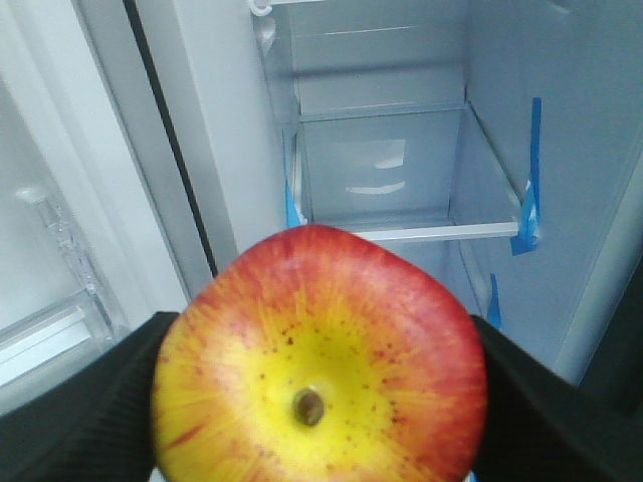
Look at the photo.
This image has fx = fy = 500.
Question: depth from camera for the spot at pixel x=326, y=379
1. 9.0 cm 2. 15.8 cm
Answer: 1. 9.0 cm

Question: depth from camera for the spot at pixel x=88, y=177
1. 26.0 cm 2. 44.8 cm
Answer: 1. 26.0 cm

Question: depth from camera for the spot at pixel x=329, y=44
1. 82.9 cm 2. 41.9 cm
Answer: 1. 82.9 cm

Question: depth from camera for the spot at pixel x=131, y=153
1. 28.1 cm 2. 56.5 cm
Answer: 1. 28.1 cm

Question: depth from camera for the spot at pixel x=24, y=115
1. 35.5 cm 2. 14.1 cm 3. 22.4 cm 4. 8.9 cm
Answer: 3. 22.4 cm

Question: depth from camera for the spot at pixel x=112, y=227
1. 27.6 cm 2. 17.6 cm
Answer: 1. 27.6 cm

